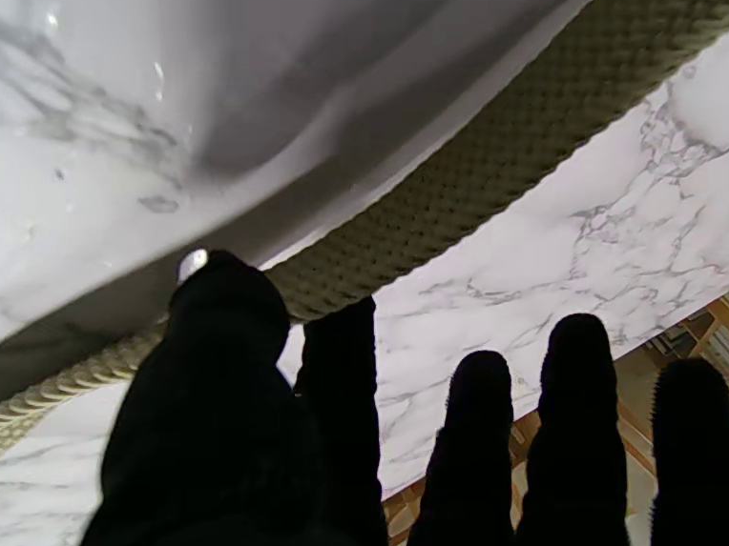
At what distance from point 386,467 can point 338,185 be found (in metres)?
0.318

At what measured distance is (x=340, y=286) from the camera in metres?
0.118

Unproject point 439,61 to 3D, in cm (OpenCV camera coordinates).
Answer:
(1.8, -4.9, 12.4)

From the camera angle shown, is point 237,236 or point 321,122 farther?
point 237,236

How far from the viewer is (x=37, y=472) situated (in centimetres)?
21.0

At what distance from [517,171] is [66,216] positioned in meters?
0.097

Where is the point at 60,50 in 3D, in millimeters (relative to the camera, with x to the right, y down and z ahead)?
(-49, -37, 98)

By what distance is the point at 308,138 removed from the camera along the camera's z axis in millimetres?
129

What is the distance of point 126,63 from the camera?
0.338 ft

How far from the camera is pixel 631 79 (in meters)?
0.086

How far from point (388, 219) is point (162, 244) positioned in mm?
62

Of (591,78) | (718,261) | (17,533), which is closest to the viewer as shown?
(591,78)

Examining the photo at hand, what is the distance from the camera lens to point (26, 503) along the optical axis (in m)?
0.226

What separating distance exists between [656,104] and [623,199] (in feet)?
0.166

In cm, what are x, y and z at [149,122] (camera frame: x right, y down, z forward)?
(-4.2, -3.0, 11.4)

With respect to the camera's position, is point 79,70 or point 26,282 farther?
point 26,282

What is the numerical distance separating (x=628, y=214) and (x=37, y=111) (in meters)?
0.209

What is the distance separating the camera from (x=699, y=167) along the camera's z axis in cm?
20.9

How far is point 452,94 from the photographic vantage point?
13.2 centimetres

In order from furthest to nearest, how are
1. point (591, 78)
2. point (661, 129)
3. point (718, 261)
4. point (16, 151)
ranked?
point (718, 261), point (661, 129), point (16, 151), point (591, 78)

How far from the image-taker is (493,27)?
12.1 cm

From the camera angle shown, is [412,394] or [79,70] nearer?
[79,70]

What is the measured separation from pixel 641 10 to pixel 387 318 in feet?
0.491
